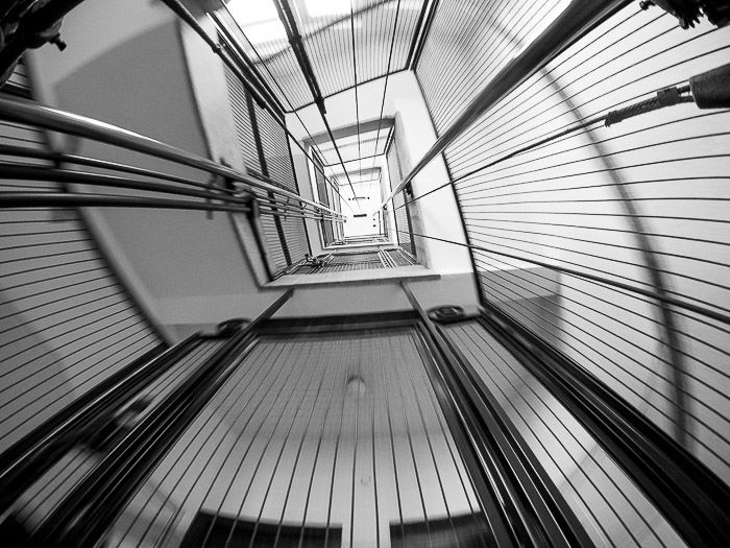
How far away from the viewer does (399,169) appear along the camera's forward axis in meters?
4.49

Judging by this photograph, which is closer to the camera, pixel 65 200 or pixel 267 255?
pixel 65 200

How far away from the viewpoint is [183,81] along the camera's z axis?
212cm

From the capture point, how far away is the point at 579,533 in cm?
62

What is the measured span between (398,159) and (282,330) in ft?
12.1

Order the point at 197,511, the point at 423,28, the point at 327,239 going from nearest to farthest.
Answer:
the point at 197,511
the point at 423,28
the point at 327,239

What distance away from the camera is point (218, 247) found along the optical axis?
8.14 feet

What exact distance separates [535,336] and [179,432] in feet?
5.19

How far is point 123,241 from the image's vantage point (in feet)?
8.39

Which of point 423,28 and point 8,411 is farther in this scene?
point 423,28

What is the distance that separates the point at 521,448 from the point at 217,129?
2984 millimetres

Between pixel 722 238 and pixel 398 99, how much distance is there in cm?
359

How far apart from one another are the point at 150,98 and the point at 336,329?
239 cm

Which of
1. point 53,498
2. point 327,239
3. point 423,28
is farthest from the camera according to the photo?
point 327,239

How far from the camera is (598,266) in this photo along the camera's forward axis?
6.74ft

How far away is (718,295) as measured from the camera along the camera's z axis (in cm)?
150

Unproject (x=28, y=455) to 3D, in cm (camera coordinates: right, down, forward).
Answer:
(-95, 51, 75)

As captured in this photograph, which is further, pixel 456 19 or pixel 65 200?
pixel 456 19

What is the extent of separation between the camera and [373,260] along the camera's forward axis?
4008 mm

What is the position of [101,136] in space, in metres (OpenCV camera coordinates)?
(-0.79, -0.41, 0.80)

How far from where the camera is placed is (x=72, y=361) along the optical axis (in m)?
2.34

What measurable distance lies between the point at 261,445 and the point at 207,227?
1.89 metres

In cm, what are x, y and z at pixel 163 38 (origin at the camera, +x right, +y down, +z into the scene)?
(-154, -179, 203)
